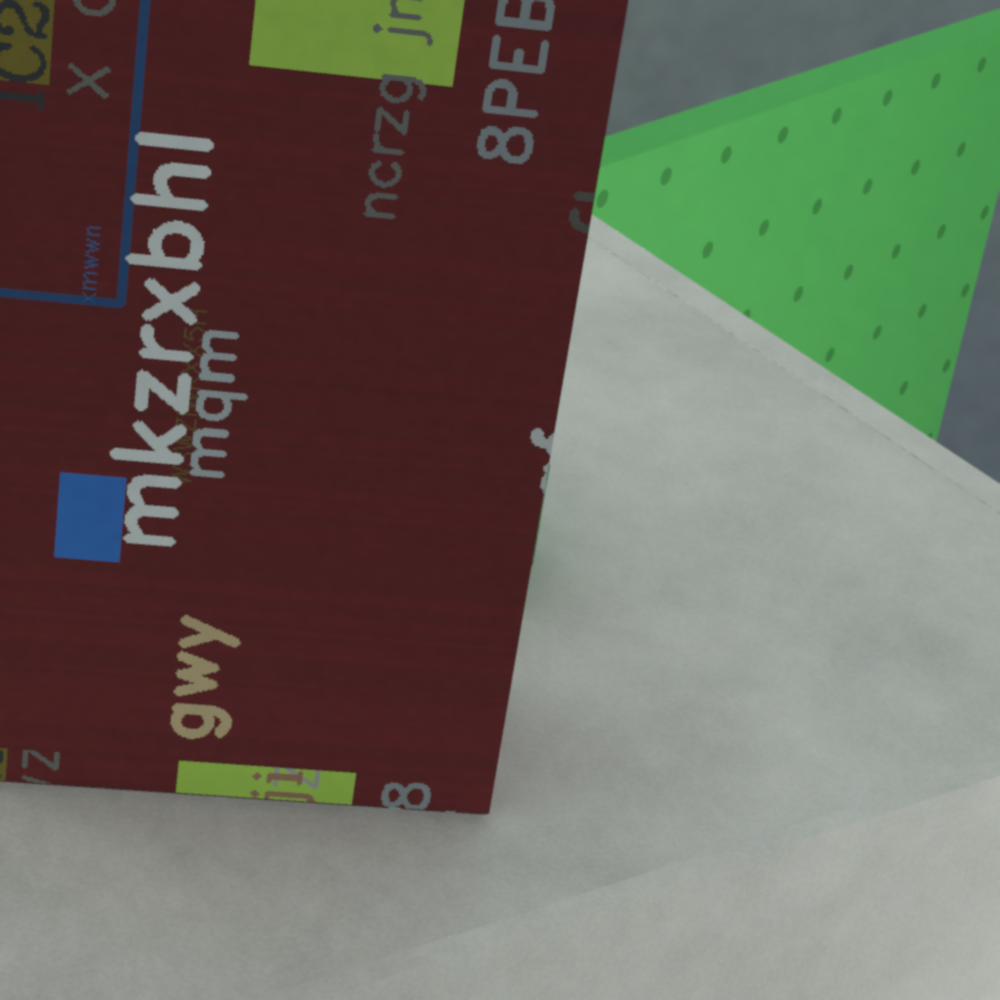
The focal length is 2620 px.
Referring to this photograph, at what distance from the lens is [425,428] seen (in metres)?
0.402

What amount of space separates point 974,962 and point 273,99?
0.228m

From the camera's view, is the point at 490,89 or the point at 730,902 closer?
the point at 490,89

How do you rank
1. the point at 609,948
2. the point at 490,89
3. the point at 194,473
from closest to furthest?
the point at 490,89
the point at 194,473
the point at 609,948

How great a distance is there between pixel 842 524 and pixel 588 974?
0.497 feet

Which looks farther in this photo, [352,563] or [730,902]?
[730,902]

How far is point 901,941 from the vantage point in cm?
48.0

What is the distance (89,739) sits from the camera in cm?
42.5

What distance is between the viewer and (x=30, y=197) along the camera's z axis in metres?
0.378

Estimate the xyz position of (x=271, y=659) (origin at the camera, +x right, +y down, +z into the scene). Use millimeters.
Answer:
(-37, 26, 420)

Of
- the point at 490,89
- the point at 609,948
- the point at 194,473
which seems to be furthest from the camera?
the point at 609,948

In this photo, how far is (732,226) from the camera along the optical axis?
117.0 centimetres

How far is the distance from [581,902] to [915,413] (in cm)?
102.0

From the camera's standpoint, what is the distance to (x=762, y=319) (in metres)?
1.229

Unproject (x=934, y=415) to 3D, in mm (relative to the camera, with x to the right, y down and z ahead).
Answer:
(238, -46, 1436)

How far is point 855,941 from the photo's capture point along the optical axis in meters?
0.471

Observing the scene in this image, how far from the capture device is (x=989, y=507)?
0.565 meters

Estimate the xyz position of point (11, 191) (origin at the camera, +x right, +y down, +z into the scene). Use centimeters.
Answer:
(-7.0, -4.4, 37.8)

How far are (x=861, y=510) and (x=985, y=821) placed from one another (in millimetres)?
97

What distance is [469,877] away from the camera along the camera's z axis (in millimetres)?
424

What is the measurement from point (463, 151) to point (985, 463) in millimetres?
2988

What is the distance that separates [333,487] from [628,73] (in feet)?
8.451
